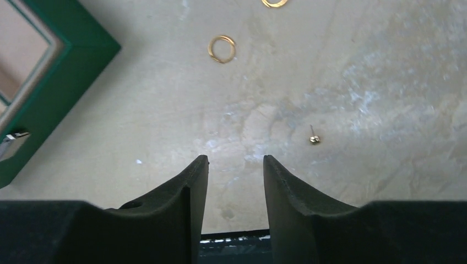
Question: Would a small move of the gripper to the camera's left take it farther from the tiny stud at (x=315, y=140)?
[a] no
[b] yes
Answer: [b]

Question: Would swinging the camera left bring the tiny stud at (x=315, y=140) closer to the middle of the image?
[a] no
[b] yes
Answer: [a]

